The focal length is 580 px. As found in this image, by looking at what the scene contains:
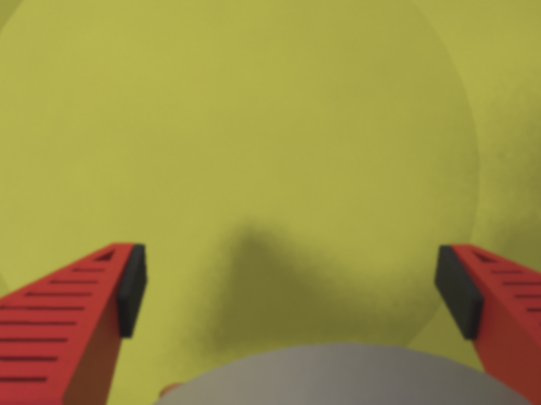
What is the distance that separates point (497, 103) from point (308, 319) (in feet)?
0.309

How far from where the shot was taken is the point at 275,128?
0.572ft

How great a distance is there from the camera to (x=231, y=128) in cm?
17.1

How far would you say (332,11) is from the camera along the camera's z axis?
0.607ft

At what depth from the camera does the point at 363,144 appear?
18.0 cm

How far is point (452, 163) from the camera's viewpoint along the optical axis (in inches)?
7.33

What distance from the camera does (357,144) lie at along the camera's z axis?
180 millimetres

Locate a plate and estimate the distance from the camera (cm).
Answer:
(190,85), 17.0 cm

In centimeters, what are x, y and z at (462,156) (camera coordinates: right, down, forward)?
(6.1, -1.5, 18.7)

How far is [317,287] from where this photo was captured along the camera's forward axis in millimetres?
170

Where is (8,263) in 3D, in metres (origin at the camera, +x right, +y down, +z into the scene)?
(-0.069, 0.016, 0.151)

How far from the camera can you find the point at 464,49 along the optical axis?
0.192m
